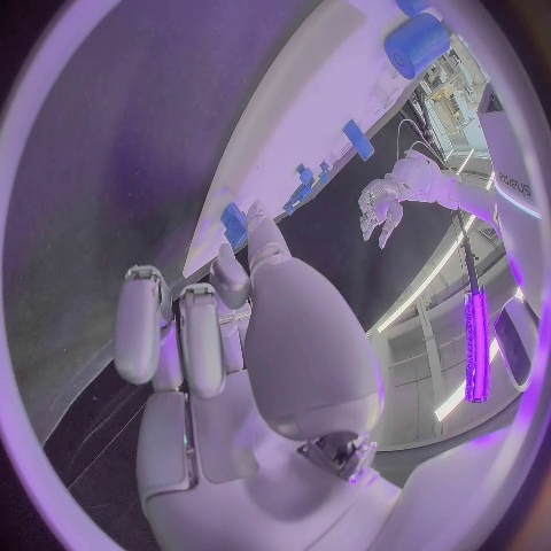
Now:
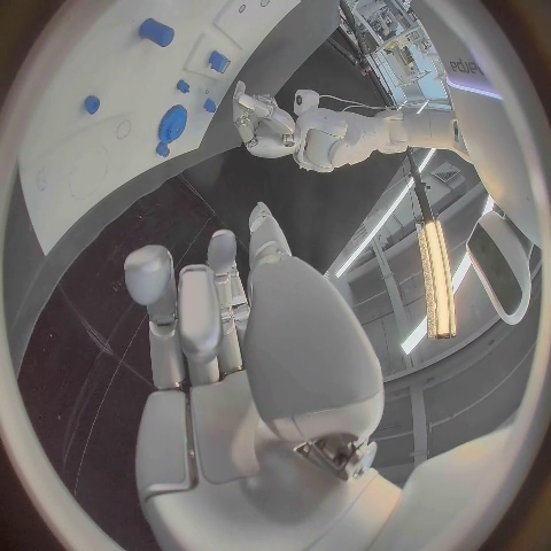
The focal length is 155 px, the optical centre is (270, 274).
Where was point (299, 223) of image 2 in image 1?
[354, 276]
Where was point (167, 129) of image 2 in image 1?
[300, 194]
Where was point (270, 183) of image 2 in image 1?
[332, 234]
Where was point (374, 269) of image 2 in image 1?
[416, 328]
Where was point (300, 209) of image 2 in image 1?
[356, 263]
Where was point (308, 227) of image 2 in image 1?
[361, 282]
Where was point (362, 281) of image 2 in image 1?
[402, 340]
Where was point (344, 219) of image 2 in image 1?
[396, 278]
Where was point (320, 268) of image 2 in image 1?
[368, 322]
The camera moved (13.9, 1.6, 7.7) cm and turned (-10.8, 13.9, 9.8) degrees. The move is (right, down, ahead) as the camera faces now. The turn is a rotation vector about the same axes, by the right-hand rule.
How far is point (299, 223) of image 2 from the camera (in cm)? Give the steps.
Match in image 1: (354, 276)
Lens distortion: too large to triangulate
Depth ≈ 121.6 cm
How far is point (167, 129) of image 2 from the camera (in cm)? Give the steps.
Match in image 1: (300, 194)
Lens distortion: too large to triangulate
Depth ≈ 17.9 cm
